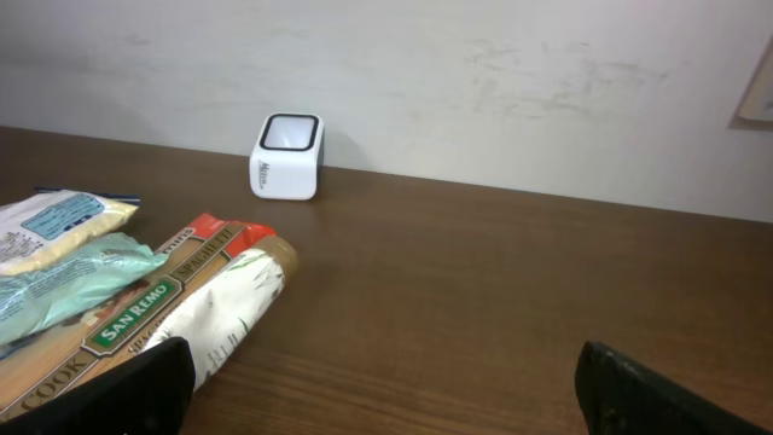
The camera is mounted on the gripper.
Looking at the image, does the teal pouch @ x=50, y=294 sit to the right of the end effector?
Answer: No.
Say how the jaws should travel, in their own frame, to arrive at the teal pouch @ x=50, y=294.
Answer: Left by 23.9 centimetres, down by 9.5 centimetres, forward by 15.5 centimetres.
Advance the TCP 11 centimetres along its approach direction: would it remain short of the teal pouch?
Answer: Yes.
